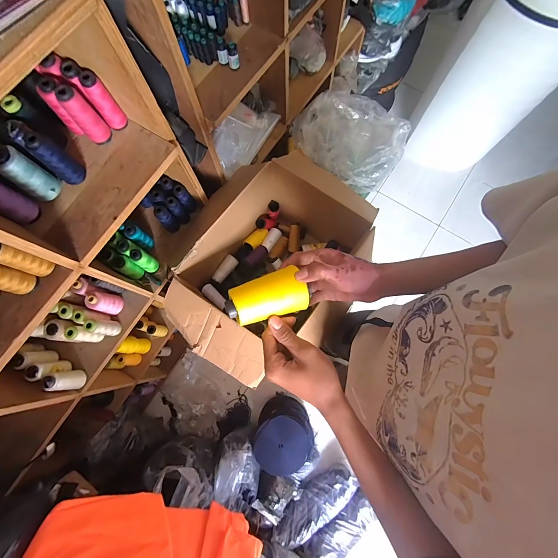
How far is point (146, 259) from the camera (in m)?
0.816
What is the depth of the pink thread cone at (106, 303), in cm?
80.7
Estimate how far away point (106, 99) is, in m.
0.568
